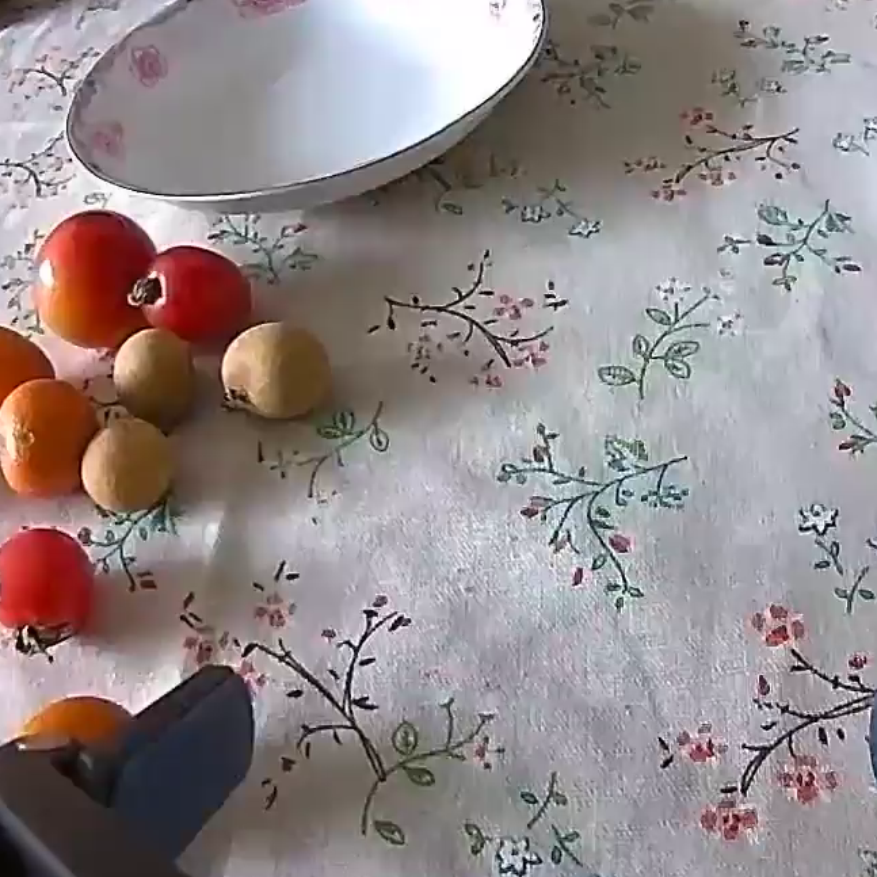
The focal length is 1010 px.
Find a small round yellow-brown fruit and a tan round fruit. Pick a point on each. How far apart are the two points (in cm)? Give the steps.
Small round yellow-brown fruit: pixel (274, 372), depth ≈ 26.3 cm
Tan round fruit: pixel (130, 457), depth ≈ 25.1 cm
Offset across the image ≈ 4.3 cm
Depth offset = 26.3 - 25.1 = 1.2 cm
Straight-line distance = sqrt(offset across the image^2 + depth offset^2) = sqrt(4.3^2 + 1.2^2) = 4.5 cm
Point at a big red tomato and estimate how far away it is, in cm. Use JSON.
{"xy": [92, 255], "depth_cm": 28.2}
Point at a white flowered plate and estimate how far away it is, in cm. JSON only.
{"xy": [312, 79], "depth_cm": 38.5}
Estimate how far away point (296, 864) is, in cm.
19.9
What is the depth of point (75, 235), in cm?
28.2
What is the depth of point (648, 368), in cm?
27.9
